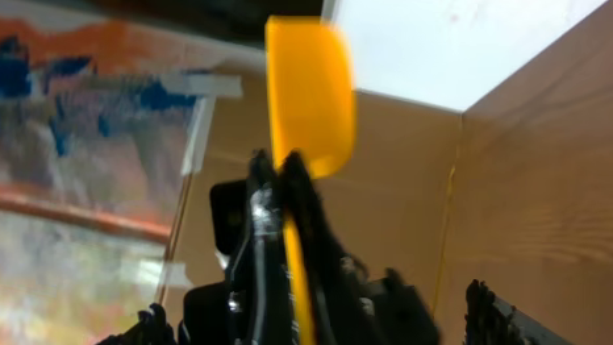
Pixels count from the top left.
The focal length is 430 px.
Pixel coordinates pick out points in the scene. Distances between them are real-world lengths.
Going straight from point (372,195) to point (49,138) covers 75 centimeters.
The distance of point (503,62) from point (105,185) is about 86 centimeters.
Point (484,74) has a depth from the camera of 84 centimeters.
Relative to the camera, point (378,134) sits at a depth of 102 centimeters.
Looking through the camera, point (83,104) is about 98 centimeters away.
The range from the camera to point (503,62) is 78 centimeters.
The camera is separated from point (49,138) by 96 centimeters.
